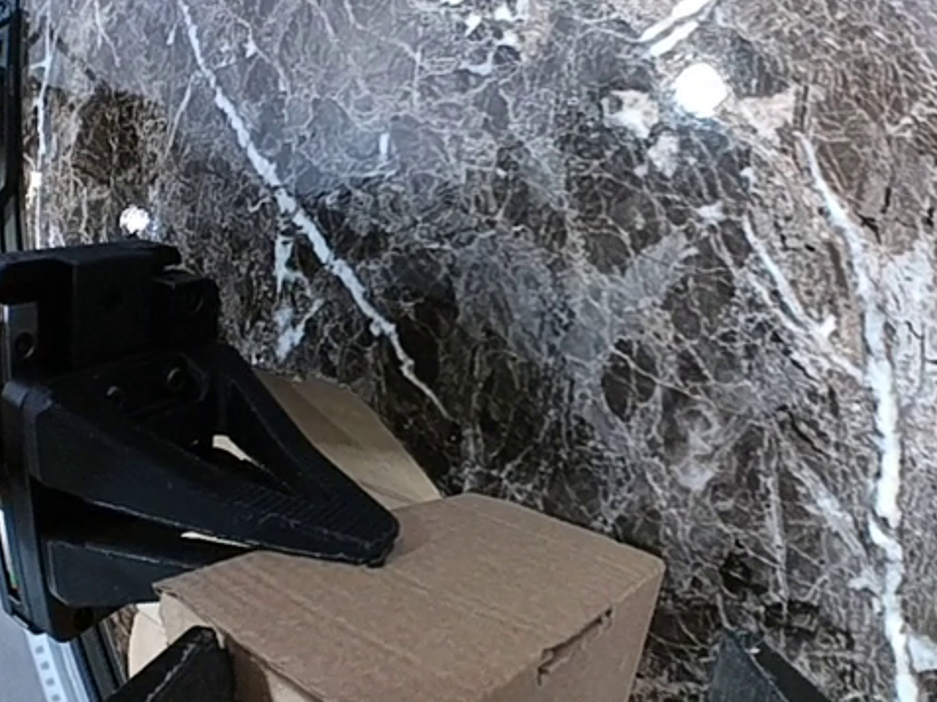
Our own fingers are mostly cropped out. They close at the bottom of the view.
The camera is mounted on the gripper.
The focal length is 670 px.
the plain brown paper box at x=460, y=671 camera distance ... 3.6 inches
